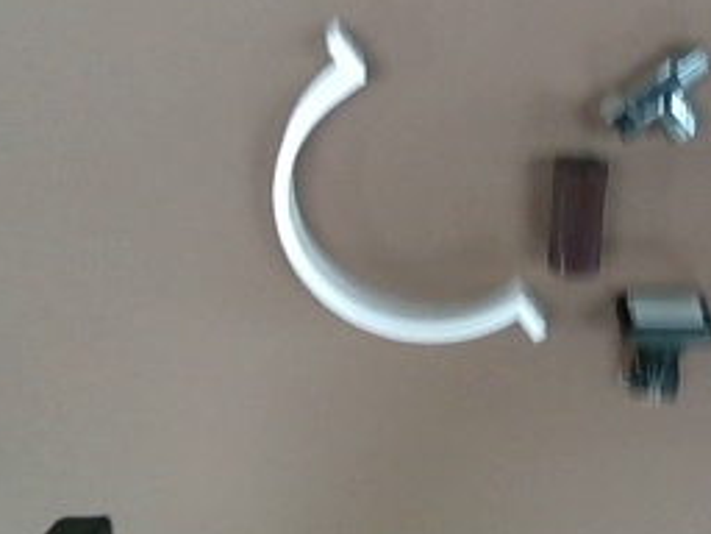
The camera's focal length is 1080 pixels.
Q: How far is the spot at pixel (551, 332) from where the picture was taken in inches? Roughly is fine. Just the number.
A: 24
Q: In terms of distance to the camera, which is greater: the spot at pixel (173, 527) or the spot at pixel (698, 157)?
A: spot at pixel (173, 527)
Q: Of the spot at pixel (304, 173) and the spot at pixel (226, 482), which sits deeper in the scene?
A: spot at pixel (226, 482)
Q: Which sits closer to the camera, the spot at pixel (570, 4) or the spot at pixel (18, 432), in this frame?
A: spot at pixel (570, 4)
